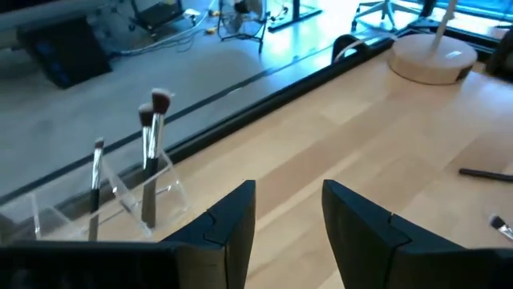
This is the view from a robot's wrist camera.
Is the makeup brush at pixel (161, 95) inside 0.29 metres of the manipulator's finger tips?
Yes
